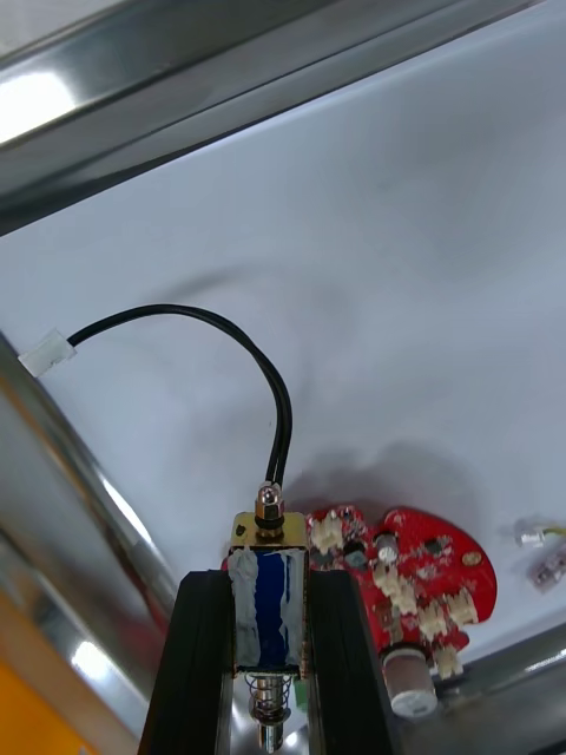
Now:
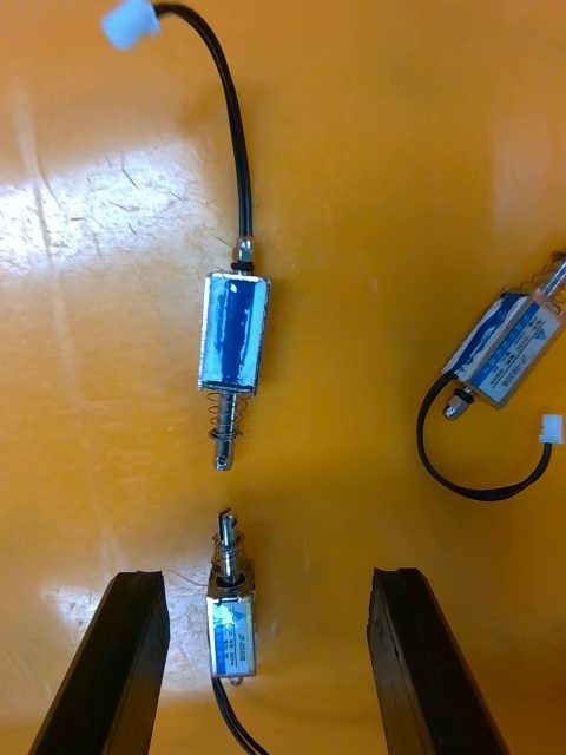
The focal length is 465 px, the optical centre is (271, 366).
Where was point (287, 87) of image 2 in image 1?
out of view
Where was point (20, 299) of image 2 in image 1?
out of view
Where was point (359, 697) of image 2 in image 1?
out of view
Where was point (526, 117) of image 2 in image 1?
out of view
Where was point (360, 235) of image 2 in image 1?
out of view
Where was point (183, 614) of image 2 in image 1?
out of view
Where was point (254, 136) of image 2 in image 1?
out of view
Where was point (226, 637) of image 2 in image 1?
out of view
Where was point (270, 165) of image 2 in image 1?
out of view
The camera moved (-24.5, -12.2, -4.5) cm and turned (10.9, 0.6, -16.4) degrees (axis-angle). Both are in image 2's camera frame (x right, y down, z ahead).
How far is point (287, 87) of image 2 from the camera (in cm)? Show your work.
Same point in image 1: out of view, so can't triangulate
Depth by eye ≈ 11.7 cm
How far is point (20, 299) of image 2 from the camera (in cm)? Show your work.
Same point in image 1: out of view, so can't triangulate
Depth by eye ≈ 12.5 cm
